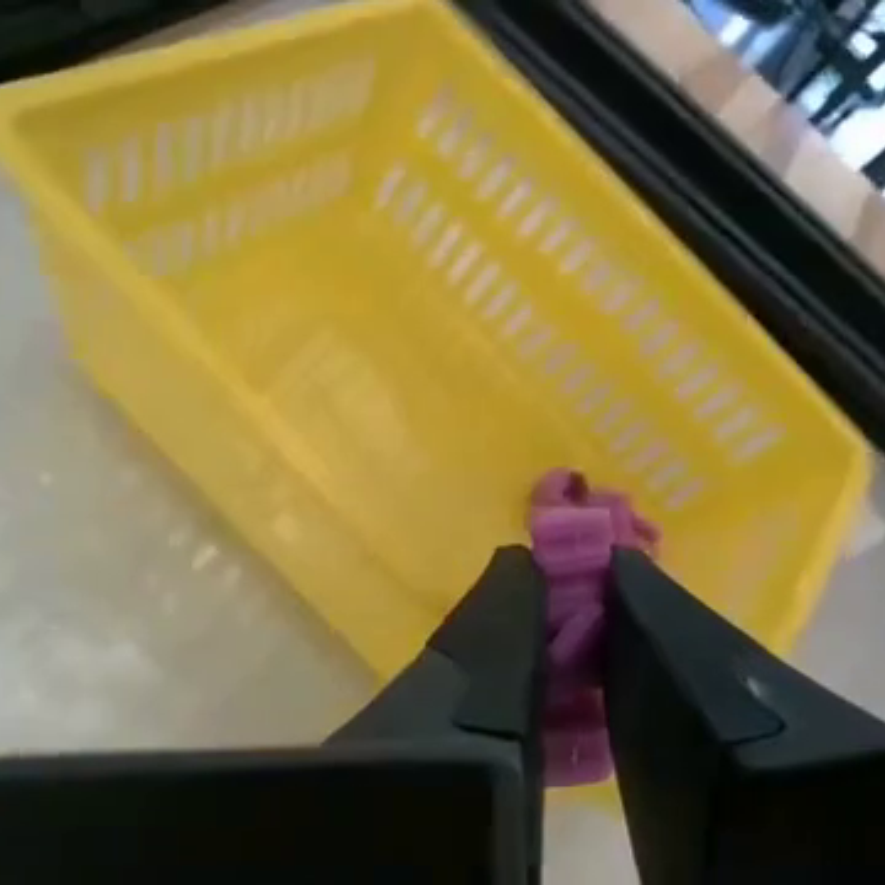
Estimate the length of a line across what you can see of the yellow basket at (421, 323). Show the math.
True size ≈ 11.5 cm
Edge pixels: (227, 522), (604, 162)
Size in pixels = √((604 - 227)² + (522 - 162)²) = 521 px
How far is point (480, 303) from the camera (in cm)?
20.7
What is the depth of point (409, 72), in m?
0.188
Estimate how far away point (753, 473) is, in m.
0.192
